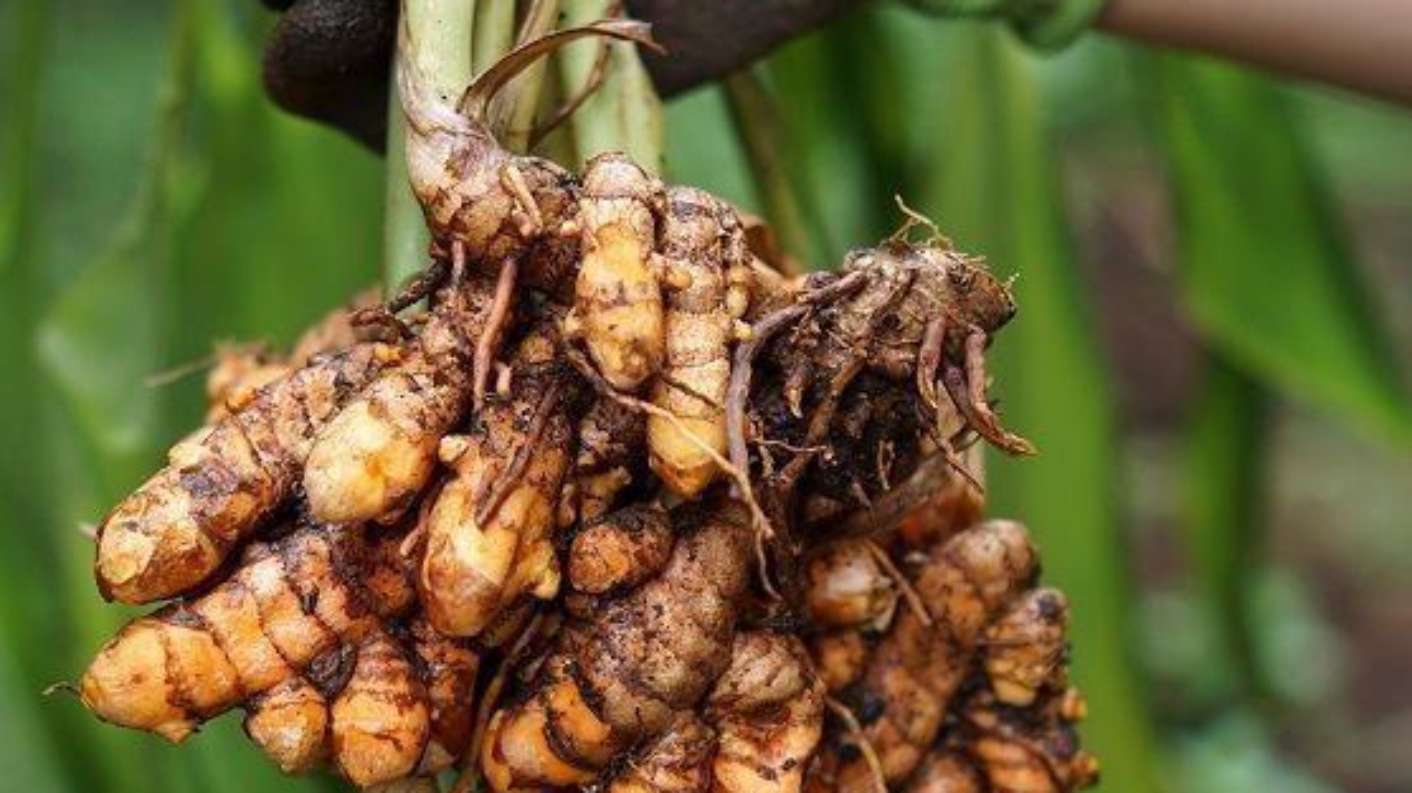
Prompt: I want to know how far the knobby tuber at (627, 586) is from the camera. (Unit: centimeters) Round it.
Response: 53cm

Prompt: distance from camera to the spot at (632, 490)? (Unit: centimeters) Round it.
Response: 54cm

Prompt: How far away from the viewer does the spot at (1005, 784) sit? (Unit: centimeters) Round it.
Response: 56cm

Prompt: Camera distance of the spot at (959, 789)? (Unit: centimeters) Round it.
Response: 56cm

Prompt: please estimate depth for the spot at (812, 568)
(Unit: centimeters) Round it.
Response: 55cm

